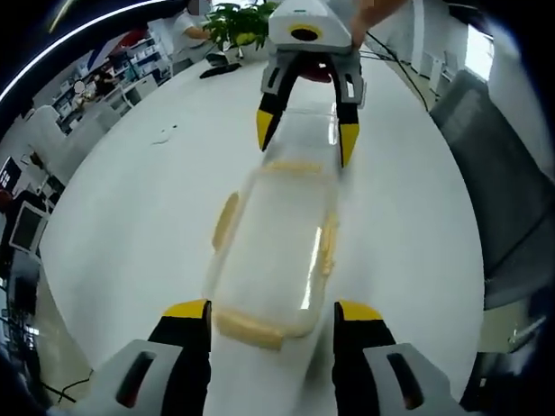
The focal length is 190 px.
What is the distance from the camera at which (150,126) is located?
42.0 cm

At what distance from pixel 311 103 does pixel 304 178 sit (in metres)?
0.210

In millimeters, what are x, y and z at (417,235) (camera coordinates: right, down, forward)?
(156, 29, 169)

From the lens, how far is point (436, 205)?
0.184 metres

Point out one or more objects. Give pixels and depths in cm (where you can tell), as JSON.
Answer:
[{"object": "white table", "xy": [151, 199], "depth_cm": 24.8}, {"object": "potted plant", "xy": [243, 23]}]

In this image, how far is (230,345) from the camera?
0.136 m

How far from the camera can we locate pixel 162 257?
19.2 centimetres

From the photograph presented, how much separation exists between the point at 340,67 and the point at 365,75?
0.456 meters

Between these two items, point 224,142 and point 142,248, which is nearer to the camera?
point 142,248

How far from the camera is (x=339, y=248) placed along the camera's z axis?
176mm

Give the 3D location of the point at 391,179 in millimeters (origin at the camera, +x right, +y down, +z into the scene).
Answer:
(147, -38, 213)

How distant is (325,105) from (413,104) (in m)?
0.256

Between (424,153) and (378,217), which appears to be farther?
(424,153)

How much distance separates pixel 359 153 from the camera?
9.59 inches

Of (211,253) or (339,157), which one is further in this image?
(339,157)

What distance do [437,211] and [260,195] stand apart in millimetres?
229

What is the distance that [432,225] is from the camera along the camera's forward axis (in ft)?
0.563

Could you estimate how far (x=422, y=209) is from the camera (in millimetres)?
185
